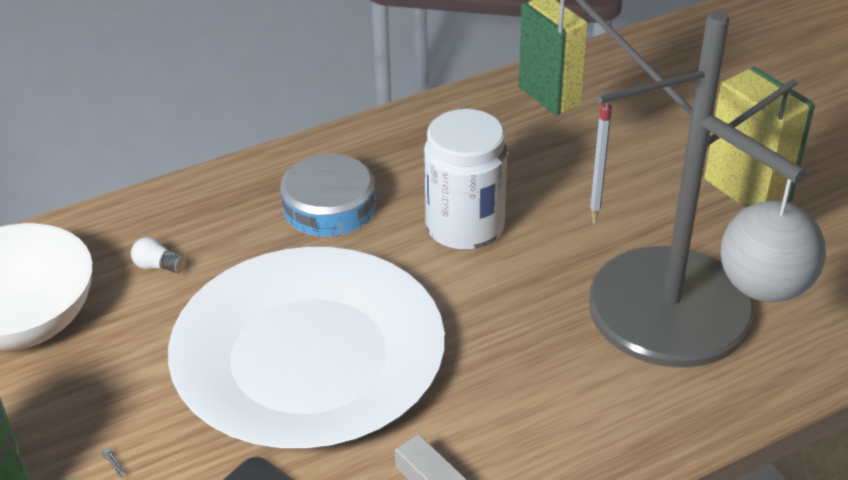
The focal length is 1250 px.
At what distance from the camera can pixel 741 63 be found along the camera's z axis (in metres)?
1.320

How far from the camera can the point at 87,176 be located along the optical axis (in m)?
2.481

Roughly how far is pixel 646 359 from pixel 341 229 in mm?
296

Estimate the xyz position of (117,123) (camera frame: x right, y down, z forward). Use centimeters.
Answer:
(-64.0, -24.3, 261.1)

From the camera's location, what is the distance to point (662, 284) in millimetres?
1053

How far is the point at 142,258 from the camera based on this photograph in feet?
3.533

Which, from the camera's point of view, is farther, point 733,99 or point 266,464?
point 733,99

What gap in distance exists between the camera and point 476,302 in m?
1.060

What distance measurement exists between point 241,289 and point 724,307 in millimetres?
403

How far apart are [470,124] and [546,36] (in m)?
0.097

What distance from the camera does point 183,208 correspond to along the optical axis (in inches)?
45.51

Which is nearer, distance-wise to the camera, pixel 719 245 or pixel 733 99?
pixel 733 99

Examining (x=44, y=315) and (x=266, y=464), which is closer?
(x=266, y=464)

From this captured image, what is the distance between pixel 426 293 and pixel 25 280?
13.66 inches

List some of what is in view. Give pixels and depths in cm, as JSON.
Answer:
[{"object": "bulb", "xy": [156, 256], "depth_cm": 107.6}, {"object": "ball", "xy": [773, 251], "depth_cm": 87.6}]

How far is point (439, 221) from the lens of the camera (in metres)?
1.090

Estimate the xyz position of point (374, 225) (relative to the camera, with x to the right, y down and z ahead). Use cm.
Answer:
(-4.5, -1.3, 113.5)

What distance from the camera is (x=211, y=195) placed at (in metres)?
1.169
